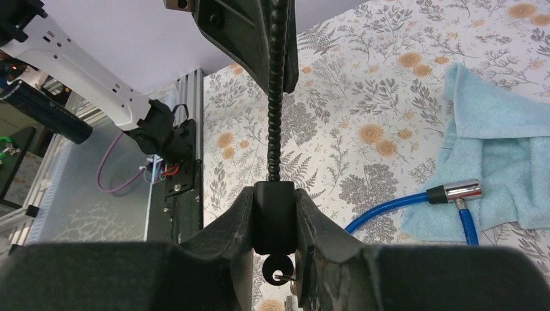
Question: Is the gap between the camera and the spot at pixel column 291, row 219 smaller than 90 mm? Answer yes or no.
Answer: no

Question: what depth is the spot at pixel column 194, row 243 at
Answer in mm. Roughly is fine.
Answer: 75

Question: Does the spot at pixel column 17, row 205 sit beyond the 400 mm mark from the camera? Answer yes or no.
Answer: yes

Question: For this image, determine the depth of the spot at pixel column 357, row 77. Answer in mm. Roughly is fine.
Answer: 562

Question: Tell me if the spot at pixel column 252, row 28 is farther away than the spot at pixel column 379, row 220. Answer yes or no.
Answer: no

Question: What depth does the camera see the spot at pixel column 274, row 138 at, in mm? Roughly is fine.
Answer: 136

